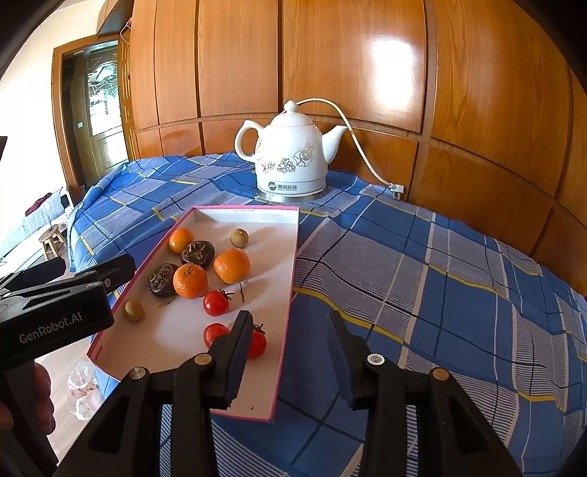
**Which one is closer up, the bedspread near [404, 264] or the tomatoes?**
tomatoes

**open gripper how much for one of the tomatoes (mm)? Number only.**
25

